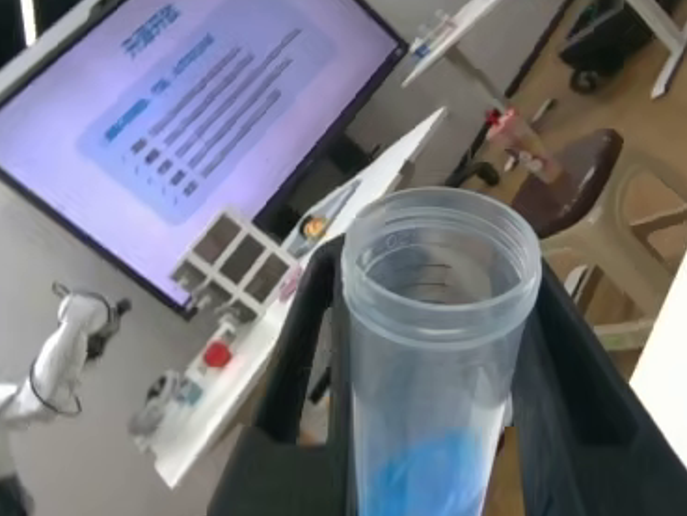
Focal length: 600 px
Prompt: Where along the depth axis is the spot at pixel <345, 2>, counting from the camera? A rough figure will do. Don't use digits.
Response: eleven feet

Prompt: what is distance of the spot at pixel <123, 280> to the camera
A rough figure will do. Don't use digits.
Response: nine feet

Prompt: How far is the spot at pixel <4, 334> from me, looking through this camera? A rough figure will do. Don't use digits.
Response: nine feet

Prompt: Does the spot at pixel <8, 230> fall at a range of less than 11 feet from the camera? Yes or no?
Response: yes

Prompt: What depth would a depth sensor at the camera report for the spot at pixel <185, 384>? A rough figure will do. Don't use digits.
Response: six feet

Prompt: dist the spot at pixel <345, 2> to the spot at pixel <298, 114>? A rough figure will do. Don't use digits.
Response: two feet

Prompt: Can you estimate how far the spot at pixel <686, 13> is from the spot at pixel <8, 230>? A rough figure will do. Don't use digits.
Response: ten feet

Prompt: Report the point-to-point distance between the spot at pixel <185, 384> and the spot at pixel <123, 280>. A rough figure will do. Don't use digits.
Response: four feet

